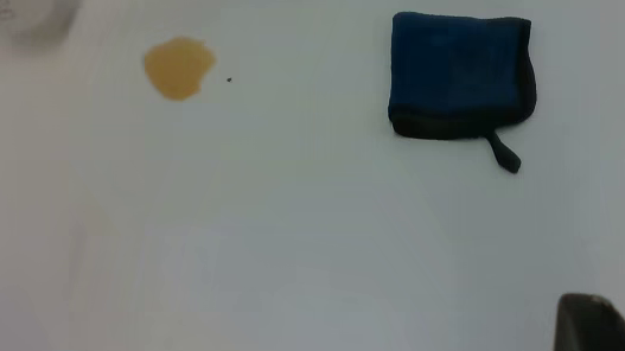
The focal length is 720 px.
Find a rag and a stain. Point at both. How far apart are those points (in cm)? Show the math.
Rag: pixel (459, 76), depth: about 56.8 cm
Stain: pixel (178, 69), depth: about 61.3 cm
Gap in the image plane: about 23.3 cm
Depth gap = 61.3 - 56.8 = 4.5 cm
Straight-line distance = sqrt(gap in the image plane^2 + depth gap^2) = sqrt(23.3^2 + 4.5^2) = 23.7 cm
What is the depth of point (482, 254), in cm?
50.7
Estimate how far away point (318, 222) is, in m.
0.53
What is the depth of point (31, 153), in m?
0.58
